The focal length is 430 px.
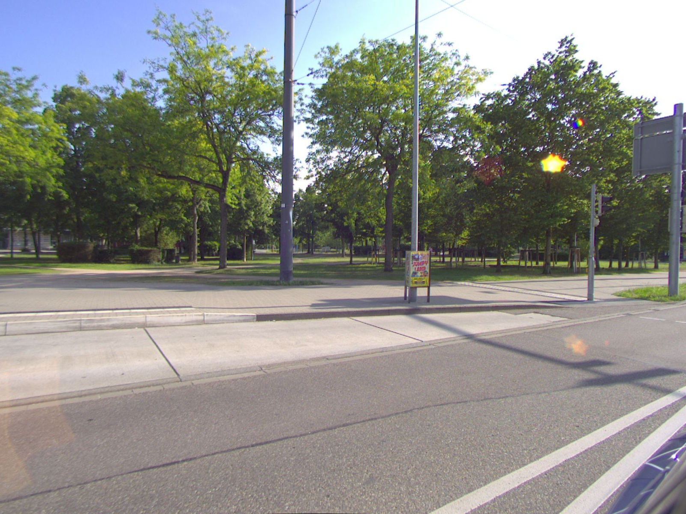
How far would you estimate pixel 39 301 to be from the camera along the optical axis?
28.0ft

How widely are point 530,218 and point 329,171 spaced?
415 inches

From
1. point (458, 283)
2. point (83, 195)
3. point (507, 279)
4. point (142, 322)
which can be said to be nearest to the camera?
point (142, 322)

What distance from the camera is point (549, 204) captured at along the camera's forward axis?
22.6 metres

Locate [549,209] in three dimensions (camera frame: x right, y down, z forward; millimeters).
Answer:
(10247, -2261, 21825)

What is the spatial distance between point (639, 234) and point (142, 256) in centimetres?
3799

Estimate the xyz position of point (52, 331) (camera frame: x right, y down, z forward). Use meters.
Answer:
(-4.58, 1.13, 6.43)

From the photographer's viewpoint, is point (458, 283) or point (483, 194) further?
point (483, 194)

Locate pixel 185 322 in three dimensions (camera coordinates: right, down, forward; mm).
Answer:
(-2837, 1146, 7532)

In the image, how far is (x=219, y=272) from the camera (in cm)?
2108

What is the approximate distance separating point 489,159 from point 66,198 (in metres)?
34.1

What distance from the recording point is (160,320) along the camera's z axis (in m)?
7.36

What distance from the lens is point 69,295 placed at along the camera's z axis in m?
9.93

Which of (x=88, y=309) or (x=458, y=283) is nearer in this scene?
(x=88, y=309)

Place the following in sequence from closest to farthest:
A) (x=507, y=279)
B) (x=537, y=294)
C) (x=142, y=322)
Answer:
1. (x=142, y=322)
2. (x=537, y=294)
3. (x=507, y=279)

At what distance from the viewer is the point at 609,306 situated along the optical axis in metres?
12.1

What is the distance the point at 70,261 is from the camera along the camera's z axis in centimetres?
3261

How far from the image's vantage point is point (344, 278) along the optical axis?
18.1 meters

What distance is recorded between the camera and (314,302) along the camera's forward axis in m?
10.1

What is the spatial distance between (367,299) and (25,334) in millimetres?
7139

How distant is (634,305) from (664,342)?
18.8ft

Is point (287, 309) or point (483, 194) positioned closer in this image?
point (287, 309)

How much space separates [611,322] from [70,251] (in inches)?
1417
